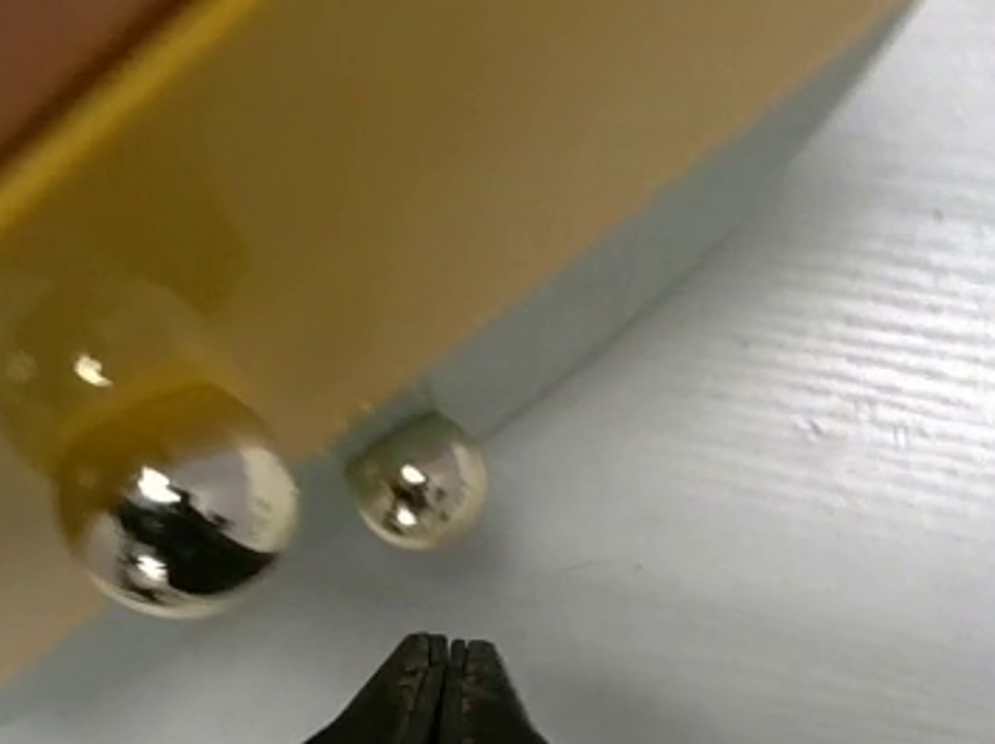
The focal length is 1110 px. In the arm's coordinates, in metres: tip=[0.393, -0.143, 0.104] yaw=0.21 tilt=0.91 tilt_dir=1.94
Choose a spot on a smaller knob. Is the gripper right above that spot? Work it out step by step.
Smaller knob: at (415, 483)
Spot straight below the gripper: (554, 622)
Gap right in the picture ≈ -0.013 m
Gap up in the picture ≈ 0.027 m
Picture right, in the arm's axes = (cos(yaw), sin(yaw)) = (cos(0.21), sin(0.21)) = (0.978, 0.208)
Picture up, in the arm's axes = (-sin(yaw), cos(yaw)) = (-0.208, 0.978)
Move = gap right · picture right + gap up · picture up = -0.013 · (0.978, 0.208) + 0.027 · (-0.208, 0.978) = (-0.018, 0.024) m
Goal = tip + move = (0.393, -0.143) + (-0.018, 0.024) = (0.375, -0.119) m
Length of the move = √((-0.018)² + 0.024²) = 0.030 m
Lined up (within 0.02 m)? 0.030 ≥ 0.02, so no
